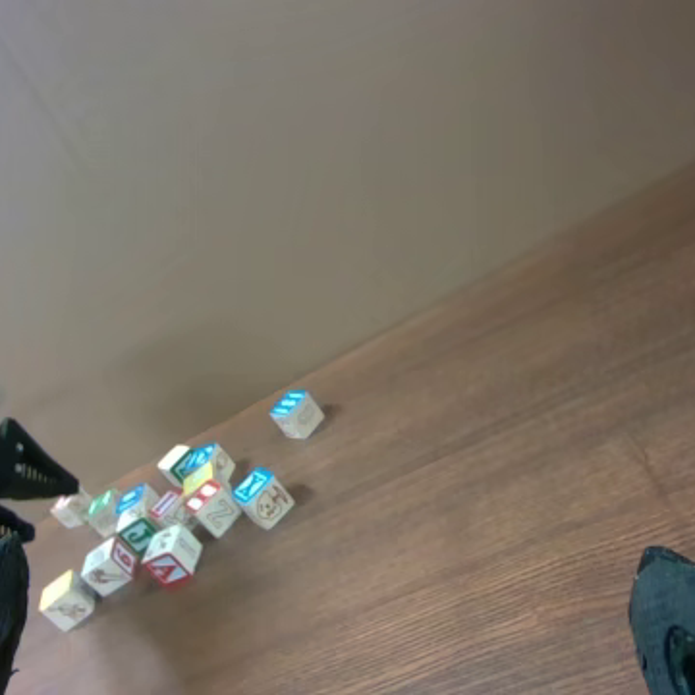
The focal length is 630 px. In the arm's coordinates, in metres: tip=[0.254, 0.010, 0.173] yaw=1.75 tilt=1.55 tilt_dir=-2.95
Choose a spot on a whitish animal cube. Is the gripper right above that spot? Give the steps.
Whitish animal cube: at (265, 500)
Spot straight below the gripper: below the picture
Offset right in the picture ≈ -0.161 m
Offset up in the picture ≈ 0.296 m
Picture right, in the arm's axes = (cos(yaw), sin(yaw)) = (cos(1.75), sin(1.75)) = (-0.178, 0.984)
Picture up, in the arm's axes = (-sin(yaw), cos(yaw)) = (-0.984, -0.178)
Move = offset right × picture right + offset up × picture up = -0.161 × (-0.178, 0.984) + 0.296 × (-0.984, -0.178) = (-0.263, -0.211) m
New position = tip + move = (0.254, 0.010) + (-0.263, -0.211) = (-0.009, -0.201) m
Length of the move = √((-0.263)² + (-0.211)²) = 0.337 m
Lined up (within 0.02 m)? 0.337 ≥ 0.02, so no
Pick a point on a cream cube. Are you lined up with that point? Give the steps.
Cream cube: at (170, 560)
Spot straight below the gripper: below the picture
Offset right in the picture ≈ -0.245 m
Offset up in the picture ≈ 0.280 m
Picture right, in the arm's axes = (cos(yaw), sin(yaw)) = (cos(1.75), sin(1.75)) = (-0.178, 0.984)
Picture up, in the arm's axes = (-sin(yaw), cos(yaw)) = (-0.984, -0.178)
Move = offset right × picture right + offset up × picture up = -0.245 × (-0.178, 0.984) + 0.280 × (-0.984, -0.178) = (-0.232, -0.291) m
New position = tip + move = (0.254, 0.010) + (-0.232, -0.291) = (0.022, -0.281) m
Length of the move = √((-0.232)² + (-0.291)²) = 0.372 m
Lined up (within 0.02 m)? 0.372 ≥ 0.02, so no
